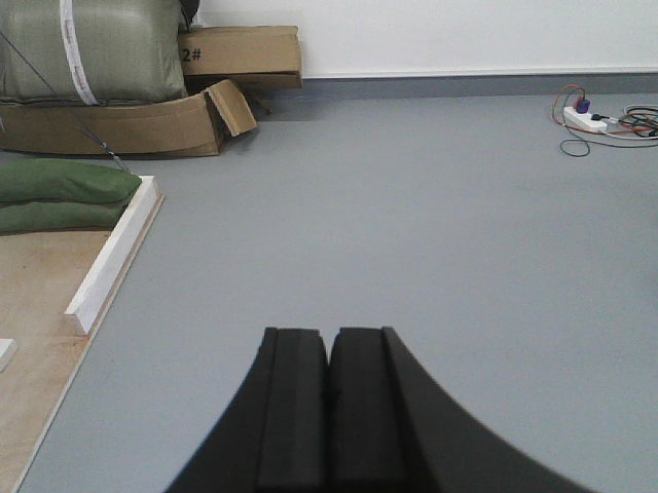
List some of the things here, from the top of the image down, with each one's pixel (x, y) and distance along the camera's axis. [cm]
large green bundle: [88, 51]; 181.9 cm
brown cardboard box: [259, 57]; 212.2 cm
white power strip: [584, 121]; 222.2 cm
brown cardboard box: [196, 124]; 199.2 cm
green fabric bag: [36, 194]; 161.4 cm
plywood board: [41, 273]; 150.2 cm
white wooden block: [92, 300]; 133.2 cm
white wooden block: [8, 347]; 124.4 cm

